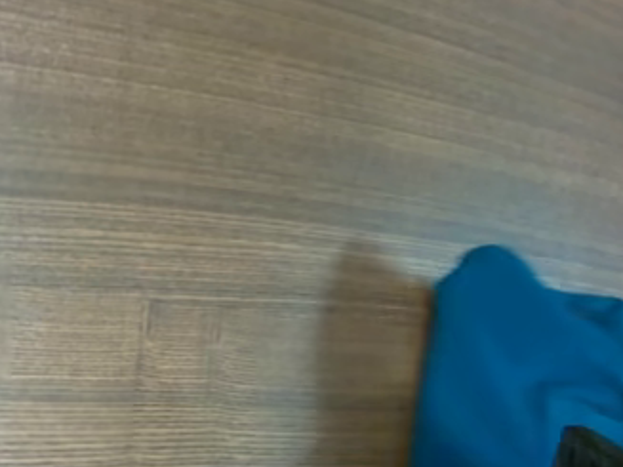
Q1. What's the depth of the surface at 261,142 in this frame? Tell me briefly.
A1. Approximately 34.3 cm.

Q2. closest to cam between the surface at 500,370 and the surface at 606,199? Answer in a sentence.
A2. The closer one is the surface at 500,370.

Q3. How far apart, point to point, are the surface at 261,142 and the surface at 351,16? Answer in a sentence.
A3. They're about 10.8 cm apart.

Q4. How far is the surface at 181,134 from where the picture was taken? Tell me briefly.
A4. 32.3 cm.

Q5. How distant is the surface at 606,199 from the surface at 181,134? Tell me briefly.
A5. Close to 31.1 cm.

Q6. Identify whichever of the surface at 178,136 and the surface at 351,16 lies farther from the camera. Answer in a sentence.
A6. The surface at 351,16 is deeper.

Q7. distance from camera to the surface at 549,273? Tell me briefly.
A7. Around 42.1 cm.

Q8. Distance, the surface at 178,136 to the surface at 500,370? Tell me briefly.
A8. Roughly 21.9 cm.

